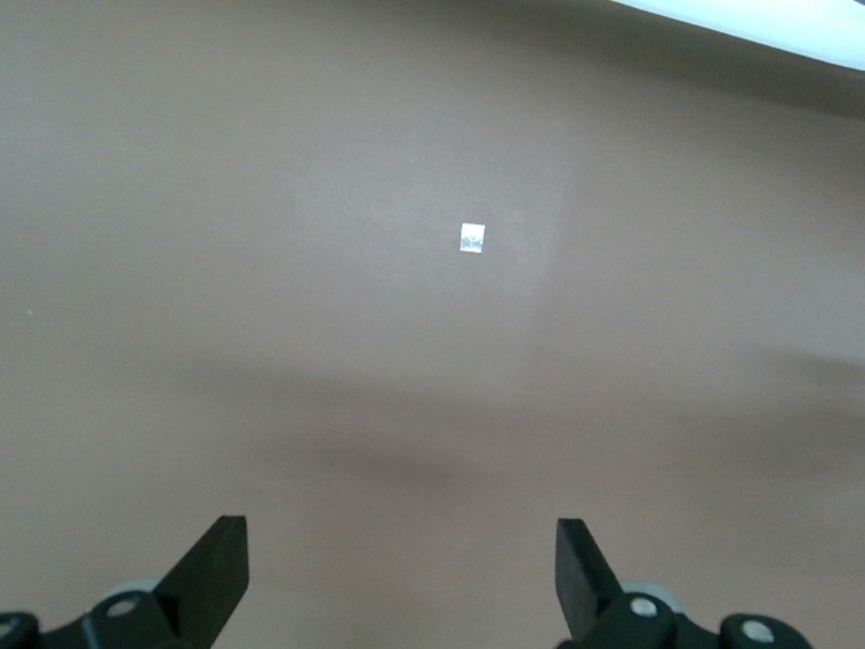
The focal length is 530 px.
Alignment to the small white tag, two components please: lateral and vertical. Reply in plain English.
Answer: 4.9 cm to the right and 13.4 cm up in the gripper frame.
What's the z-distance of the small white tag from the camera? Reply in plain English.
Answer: Around 56.7 cm.
